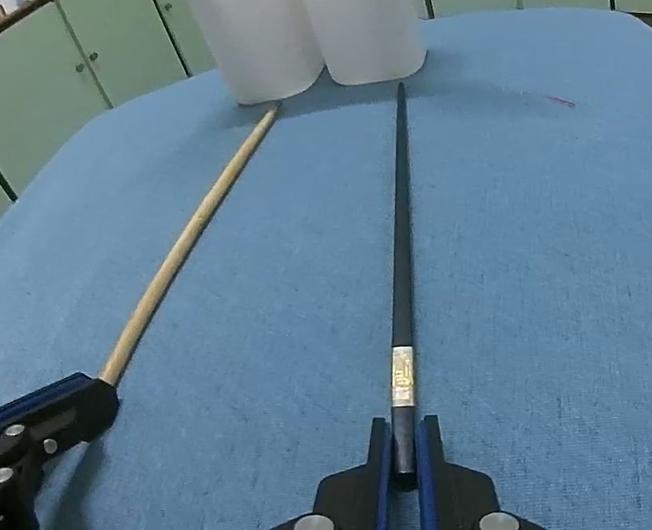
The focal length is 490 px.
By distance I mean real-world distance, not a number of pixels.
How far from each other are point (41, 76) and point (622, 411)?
171.8cm

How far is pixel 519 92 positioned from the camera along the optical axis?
0.247 m

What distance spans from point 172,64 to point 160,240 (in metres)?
1.882

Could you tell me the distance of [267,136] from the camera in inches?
11.67

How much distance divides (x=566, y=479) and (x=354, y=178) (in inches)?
6.45

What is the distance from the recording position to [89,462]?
0.522 feet

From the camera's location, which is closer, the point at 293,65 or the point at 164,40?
the point at 293,65

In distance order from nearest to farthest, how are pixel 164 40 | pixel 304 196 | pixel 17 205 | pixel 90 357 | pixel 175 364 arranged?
pixel 175 364
pixel 90 357
pixel 304 196
pixel 17 205
pixel 164 40

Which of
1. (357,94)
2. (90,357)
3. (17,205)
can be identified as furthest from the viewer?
(17,205)

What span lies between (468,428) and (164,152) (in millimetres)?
297

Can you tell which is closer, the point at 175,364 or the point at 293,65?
the point at 175,364

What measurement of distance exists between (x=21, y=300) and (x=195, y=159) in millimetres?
146

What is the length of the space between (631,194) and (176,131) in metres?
0.321

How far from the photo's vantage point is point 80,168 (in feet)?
1.332

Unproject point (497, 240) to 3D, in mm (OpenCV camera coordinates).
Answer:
(62, -9, 170)

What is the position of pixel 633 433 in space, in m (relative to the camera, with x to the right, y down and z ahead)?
(0.079, 0.043, 0.103)

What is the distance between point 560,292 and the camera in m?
0.144

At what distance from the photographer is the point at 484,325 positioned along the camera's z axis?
0.146 metres

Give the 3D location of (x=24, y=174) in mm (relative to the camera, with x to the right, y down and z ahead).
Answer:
(-968, -301, 1326)

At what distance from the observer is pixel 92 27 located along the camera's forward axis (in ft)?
4.794

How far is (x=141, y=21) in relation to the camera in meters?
1.662

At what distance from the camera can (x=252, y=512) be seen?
0.126 meters

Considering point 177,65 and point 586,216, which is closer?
point 586,216
